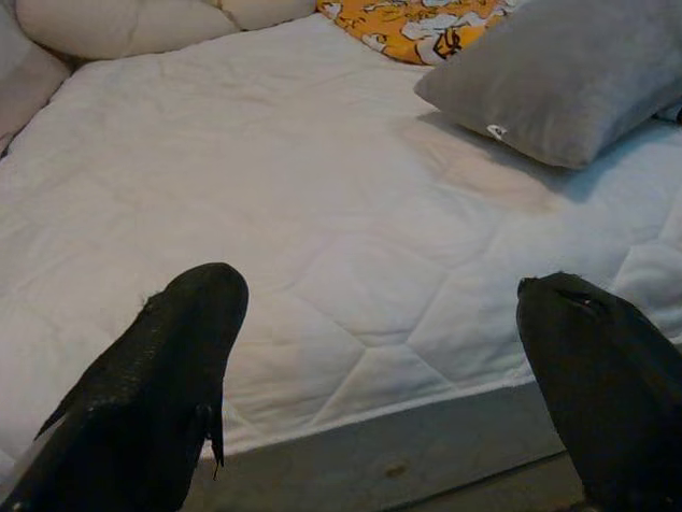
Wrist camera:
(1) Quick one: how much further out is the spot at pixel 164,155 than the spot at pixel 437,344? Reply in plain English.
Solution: Close to 302 mm.
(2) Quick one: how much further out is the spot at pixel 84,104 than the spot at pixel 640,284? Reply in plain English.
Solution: Close to 497 mm.
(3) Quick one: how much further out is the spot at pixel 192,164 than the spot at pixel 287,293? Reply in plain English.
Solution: Close to 251 mm.
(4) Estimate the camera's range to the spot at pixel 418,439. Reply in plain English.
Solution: It's roughly 351 mm from the lens.
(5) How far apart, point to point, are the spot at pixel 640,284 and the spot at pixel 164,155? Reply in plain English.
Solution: Close to 621 mm.
